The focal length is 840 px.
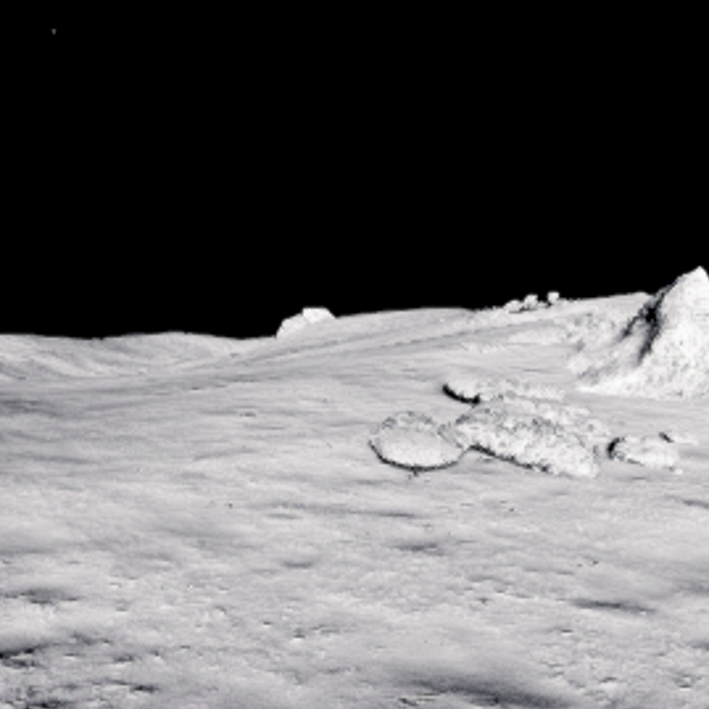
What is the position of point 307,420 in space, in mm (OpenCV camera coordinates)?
(-745, 1175, 14094)

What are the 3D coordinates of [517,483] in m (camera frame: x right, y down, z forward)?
(2.21, 1.78, 11.03)

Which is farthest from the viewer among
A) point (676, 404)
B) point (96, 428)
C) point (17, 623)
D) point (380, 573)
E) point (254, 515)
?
point (676, 404)

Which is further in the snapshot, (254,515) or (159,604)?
(254,515)

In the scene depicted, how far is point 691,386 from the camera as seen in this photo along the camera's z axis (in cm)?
1585

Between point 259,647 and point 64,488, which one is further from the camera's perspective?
point 64,488

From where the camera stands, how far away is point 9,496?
9.92m

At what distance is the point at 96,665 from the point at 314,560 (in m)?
2.67

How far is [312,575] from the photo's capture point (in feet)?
25.7

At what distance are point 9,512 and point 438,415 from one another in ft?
23.9

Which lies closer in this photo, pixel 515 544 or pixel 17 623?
pixel 17 623

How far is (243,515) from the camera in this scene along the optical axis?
31.4ft

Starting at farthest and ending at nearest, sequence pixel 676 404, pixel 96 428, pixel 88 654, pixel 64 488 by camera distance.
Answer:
pixel 676 404
pixel 96 428
pixel 64 488
pixel 88 654

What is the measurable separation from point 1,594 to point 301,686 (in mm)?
3011

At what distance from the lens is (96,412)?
15799 millimetres

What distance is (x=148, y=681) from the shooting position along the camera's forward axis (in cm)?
577

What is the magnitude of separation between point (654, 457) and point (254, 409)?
6.87 metres

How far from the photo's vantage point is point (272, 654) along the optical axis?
20.6 feet

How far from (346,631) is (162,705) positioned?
5.71 feet

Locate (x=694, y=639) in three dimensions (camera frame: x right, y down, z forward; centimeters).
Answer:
(289, 244, 678)

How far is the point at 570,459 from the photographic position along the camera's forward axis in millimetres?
11219

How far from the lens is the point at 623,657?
638 cm

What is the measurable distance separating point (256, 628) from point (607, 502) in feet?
18.0
